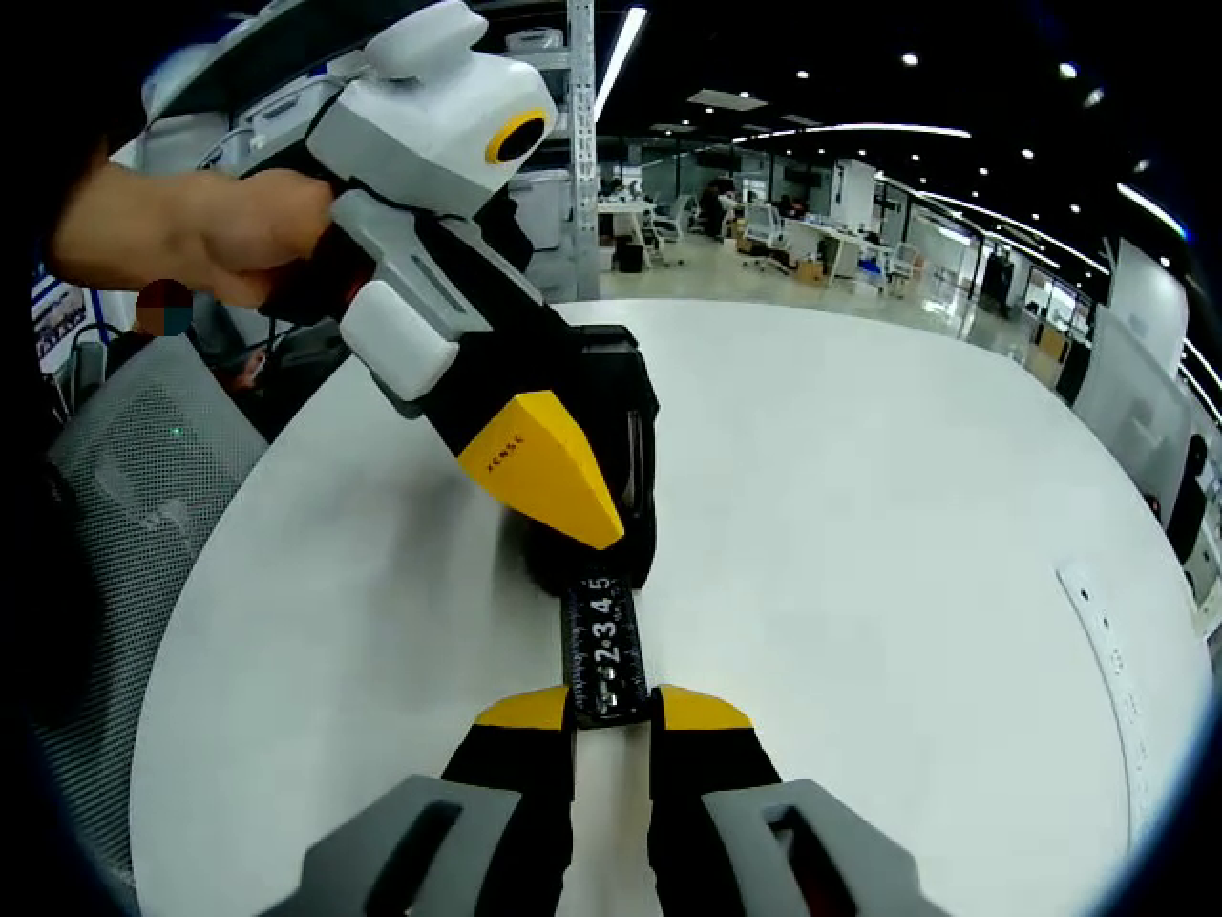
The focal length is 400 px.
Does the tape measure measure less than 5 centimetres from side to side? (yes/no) Yes
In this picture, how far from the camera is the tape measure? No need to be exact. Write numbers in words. Eleven centimetres
